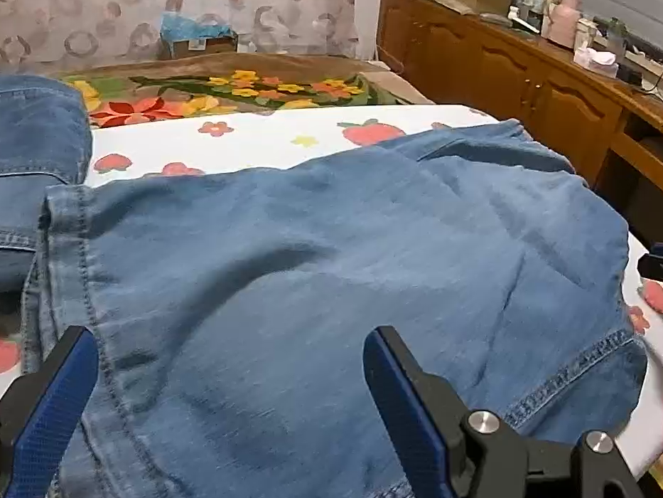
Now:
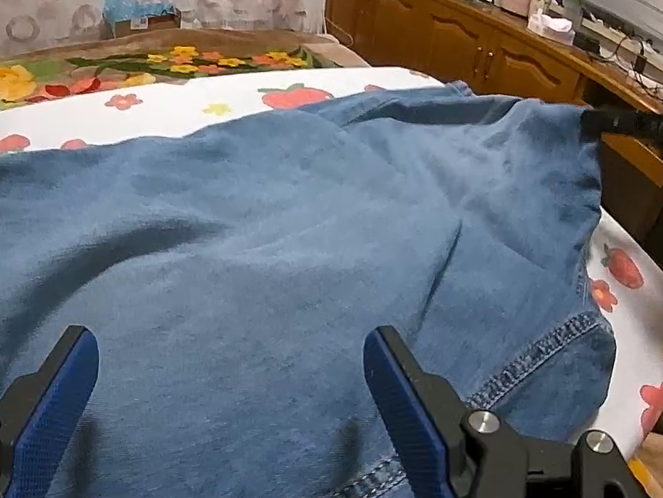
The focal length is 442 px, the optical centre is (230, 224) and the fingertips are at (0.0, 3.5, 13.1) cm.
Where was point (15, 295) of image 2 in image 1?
[185, 301]
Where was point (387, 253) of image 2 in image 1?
[469, 276]
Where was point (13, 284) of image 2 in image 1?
[182, 291]
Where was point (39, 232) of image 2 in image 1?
[190, 248]
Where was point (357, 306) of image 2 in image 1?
[448, 319]
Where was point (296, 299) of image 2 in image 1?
[403, 311]
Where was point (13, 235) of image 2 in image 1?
[166, 249]
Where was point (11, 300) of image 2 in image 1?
[181, 305]
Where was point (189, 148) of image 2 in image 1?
[302, 179]
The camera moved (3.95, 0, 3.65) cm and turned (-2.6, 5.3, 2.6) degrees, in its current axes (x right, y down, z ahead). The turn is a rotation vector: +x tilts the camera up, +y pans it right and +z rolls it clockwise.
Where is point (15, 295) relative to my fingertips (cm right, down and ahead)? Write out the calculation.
In image 1: (185, 301)
Lens distortion: too large to triangulate
Depth ≈ 14.3 cm
Right of the camera ≈ -7.7 cm
Down from the camera ≈ 2.5 cm
From the fingertips = (right, down, depth) - fingertips = (-7.7, 2.5, 14.3) - (0.0, 3.5, 13.1) = (-7.7, -1.0, 1.2) cm
Would the fingertips close on that exact spot? no
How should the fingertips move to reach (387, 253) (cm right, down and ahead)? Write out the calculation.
In image 1: (469, 276)
Lens distortion: too large to triangulate
Depth ≈ 18.9 cm
Right of the camera ≈ 7.0 cm
Down from the camera ≈ 1.3 cm
From the fingertips = (right, down, depth) - fingertips = (7.0, 1.3, 18.9) - (0.0, 3.5, 13.1) = (7.0, -2.2, 5.8) cm
Would the fingertips close on that exact spot? no
